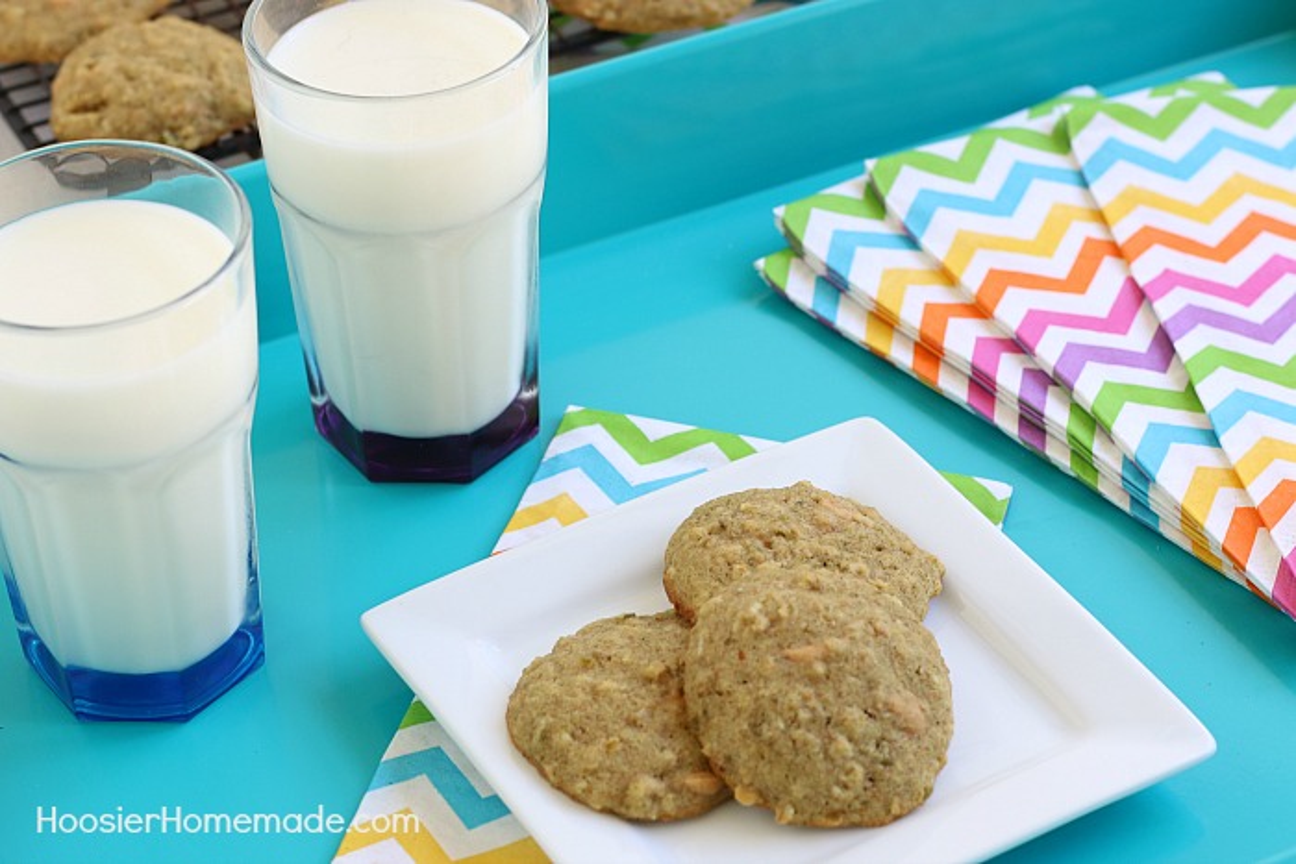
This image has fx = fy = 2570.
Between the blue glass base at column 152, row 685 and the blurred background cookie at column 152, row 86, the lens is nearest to the blue glass base.
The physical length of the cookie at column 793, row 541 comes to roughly 6.5 cm.
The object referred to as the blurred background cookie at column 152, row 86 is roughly 6.0 cm long.
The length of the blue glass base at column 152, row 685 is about 5.2 cm.
